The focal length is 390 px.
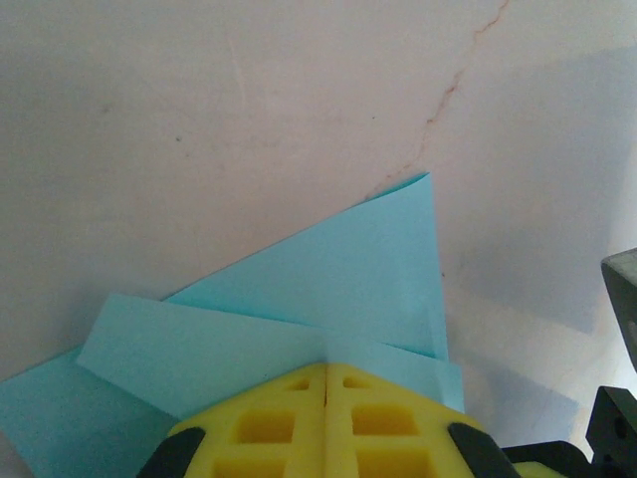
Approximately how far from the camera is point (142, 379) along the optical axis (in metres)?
0.07

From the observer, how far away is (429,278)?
11.2 cm

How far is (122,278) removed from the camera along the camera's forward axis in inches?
2.45

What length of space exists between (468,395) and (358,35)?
0.411 feet

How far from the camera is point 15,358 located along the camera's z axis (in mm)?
56

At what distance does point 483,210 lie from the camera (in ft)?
0.40

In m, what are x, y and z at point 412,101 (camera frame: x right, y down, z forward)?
(0.022, -0.033, 0.093)

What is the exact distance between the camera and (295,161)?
0.08 meters

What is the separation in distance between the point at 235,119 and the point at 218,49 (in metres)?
0.01

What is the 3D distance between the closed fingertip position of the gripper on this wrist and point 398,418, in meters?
0.03

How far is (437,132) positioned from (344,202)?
3.4cm

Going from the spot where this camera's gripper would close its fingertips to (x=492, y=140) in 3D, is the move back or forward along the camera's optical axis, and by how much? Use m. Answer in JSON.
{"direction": "forward", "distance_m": 0.023}

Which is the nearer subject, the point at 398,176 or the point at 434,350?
the point at 398,176

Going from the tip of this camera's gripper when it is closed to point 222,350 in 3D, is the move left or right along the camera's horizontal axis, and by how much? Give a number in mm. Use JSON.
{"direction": "left", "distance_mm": 20}

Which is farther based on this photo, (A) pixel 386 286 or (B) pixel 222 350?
(A) pixel 386 286

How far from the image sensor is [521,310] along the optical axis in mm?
153

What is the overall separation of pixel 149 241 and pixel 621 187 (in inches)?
8.78

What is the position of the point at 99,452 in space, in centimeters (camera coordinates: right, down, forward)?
(-3.7, 3.6, 6.6)

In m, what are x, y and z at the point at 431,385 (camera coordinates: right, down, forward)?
(0.034, 0.045, 0.118)

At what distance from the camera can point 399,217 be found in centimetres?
9.8

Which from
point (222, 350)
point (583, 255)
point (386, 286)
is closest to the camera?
point (222, 350)

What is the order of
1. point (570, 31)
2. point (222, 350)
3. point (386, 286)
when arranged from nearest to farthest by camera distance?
point (222, 350) → point (386, 286) → point (570, 31)

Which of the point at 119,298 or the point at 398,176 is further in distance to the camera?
the point at 398,176

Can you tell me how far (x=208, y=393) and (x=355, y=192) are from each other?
52 millimetres

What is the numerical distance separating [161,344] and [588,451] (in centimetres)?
30.5

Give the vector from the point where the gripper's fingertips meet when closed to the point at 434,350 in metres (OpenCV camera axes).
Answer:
(0.034, -0.001, 0.025)

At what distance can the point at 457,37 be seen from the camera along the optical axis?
3.85 inches
